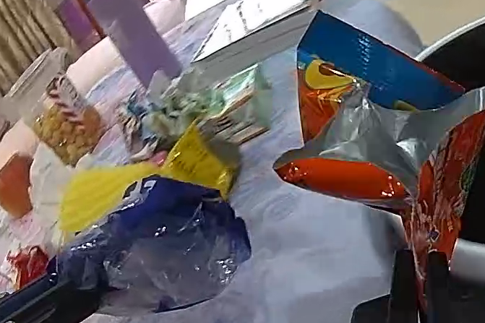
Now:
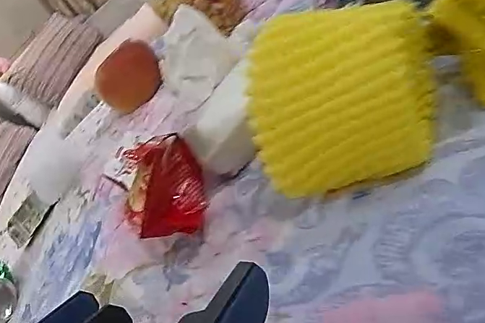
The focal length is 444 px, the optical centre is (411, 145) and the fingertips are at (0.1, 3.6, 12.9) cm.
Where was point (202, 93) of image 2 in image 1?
[54, 216]
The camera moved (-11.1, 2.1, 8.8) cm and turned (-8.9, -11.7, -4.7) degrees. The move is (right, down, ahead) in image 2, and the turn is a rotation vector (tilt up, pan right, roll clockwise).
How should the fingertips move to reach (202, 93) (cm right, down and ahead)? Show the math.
In image 1: (54, 216)
Lens distortion: too large to triangulate
Estimated depth ≈ 26.2 cm
Right of the camera ≈ -13.5 cm
Down from the camera ≈ -3.4 cm
From the fingertips = (right, down, depth) - fingertips = (-13.5, -3.4, 26.2) - (0.1, 3.6, 12.9) = (-13.6, -7.0, 13.3) cm
Would closing now pinch that exact spot? no
